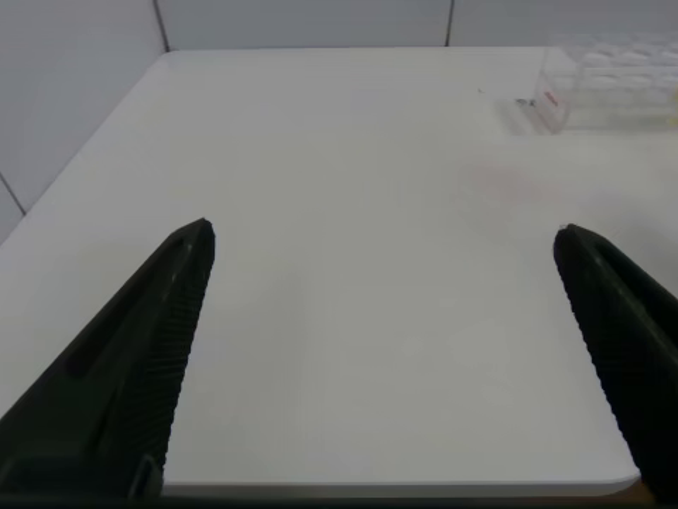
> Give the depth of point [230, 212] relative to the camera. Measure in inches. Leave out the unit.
14.3
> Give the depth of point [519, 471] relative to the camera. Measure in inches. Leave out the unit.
8.6
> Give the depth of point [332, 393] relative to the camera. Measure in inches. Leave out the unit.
9.8
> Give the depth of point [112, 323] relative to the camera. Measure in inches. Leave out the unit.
3.3
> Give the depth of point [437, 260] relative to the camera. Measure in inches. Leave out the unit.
12.7
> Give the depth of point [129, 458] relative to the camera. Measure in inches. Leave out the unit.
2.8
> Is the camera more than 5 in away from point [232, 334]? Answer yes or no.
Yes
